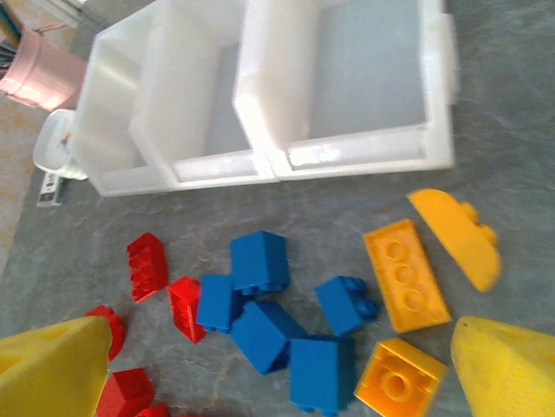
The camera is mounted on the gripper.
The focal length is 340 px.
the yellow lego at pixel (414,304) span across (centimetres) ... 3.2
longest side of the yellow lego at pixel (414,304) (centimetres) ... 6.3
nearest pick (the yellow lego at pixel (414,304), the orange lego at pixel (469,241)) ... orange lego
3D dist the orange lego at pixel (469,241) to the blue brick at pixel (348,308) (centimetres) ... 7.8
